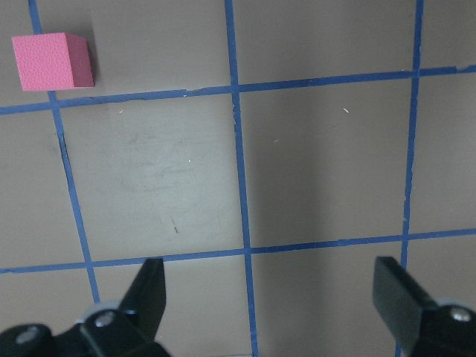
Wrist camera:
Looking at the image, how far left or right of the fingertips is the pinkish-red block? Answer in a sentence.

In the left-right direction, the pinkish-red block is displaced from the claw by 23.1 centimetres to the left.

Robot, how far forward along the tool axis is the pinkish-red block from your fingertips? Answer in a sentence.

Only counting the approach direction, the pinkish-red block is forward of the fingertip plane by 25.3 centimetres.

